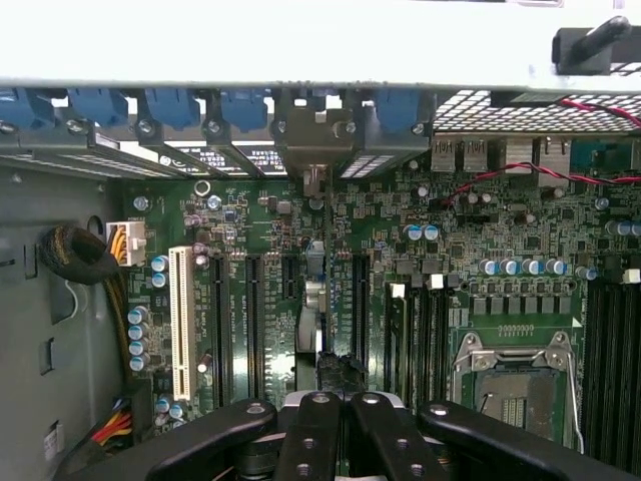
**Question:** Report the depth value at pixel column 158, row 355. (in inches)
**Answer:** Approx. 9.1 inches

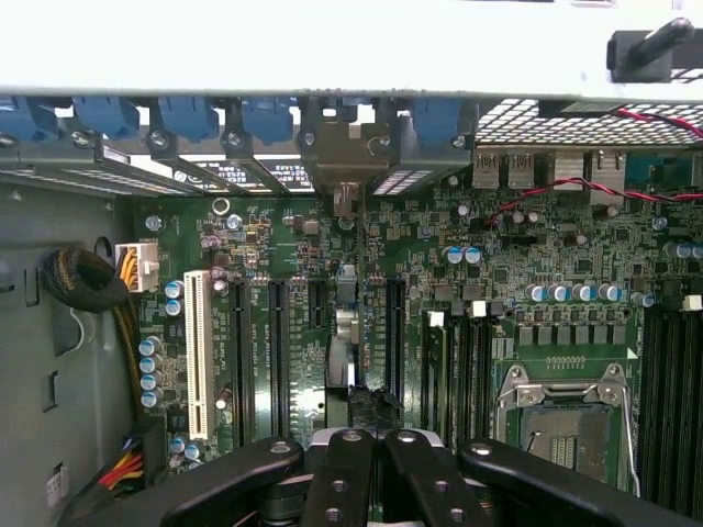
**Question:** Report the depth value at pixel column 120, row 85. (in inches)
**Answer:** Approx. 2.9 inches

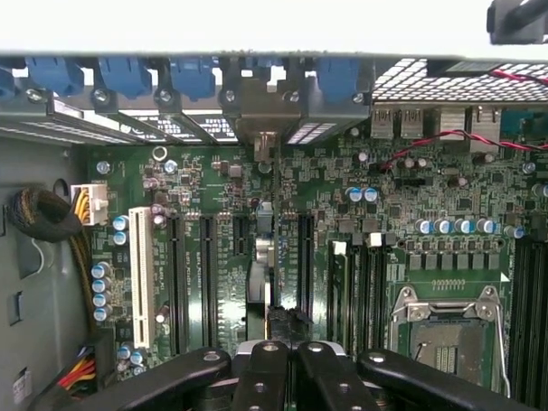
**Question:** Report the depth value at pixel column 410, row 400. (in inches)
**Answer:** Approx. 3.6 inches

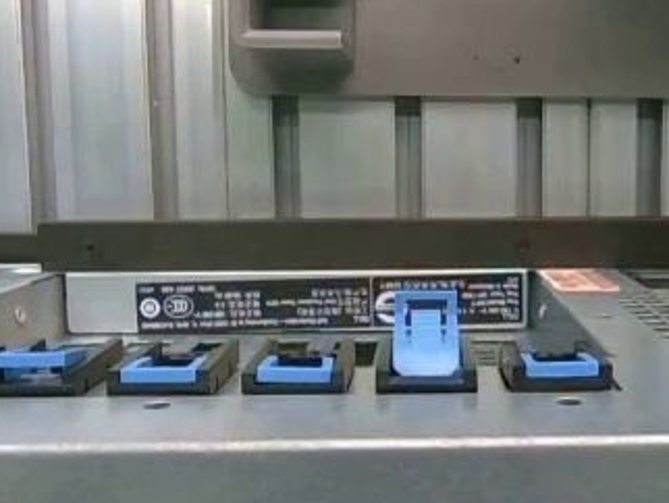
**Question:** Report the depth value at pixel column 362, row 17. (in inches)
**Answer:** Approx. 10.2 inches

